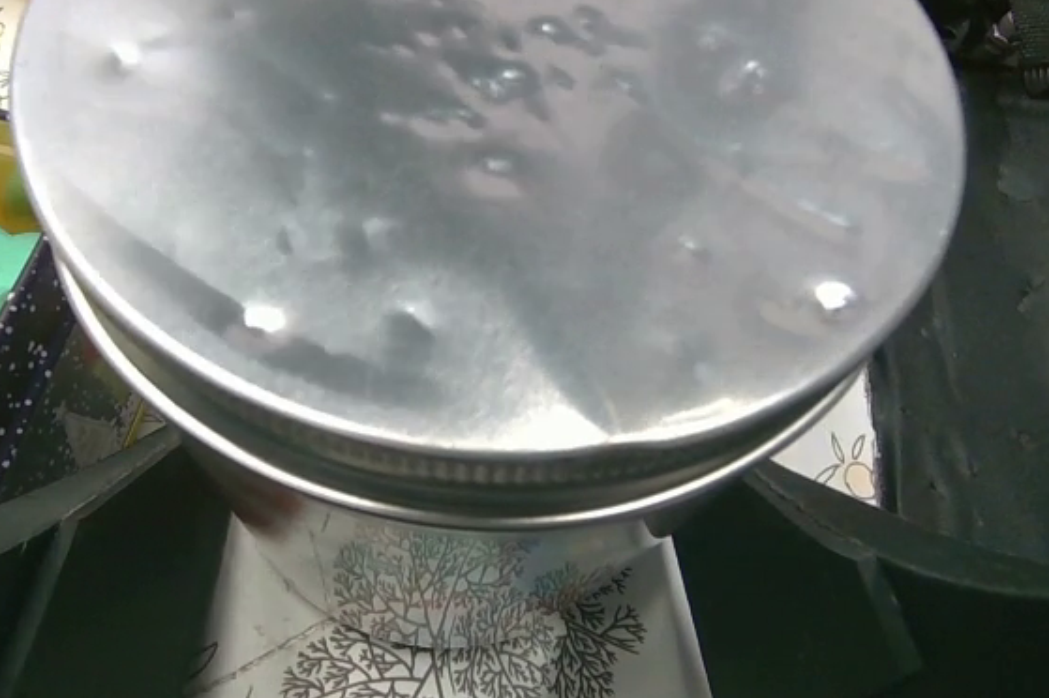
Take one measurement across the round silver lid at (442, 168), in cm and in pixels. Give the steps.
True size ≈ 7.5 cm
Edges: (27, 168), (963, 168)
Size in pixels = 963 - 27 = 936 px
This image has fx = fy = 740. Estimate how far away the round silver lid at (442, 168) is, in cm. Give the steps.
Distance from the camera = focal length * true size / size in pixels = 740 * 7.5 / 936 = 5.9 cm
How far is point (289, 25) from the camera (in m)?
0.066
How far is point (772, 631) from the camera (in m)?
0.093
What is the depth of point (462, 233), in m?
0.057
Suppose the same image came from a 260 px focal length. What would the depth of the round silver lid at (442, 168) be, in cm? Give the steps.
Distance from the camera = focal length * true size / size in pixels = 260 * 7.5 / 936 = 2.1 cm
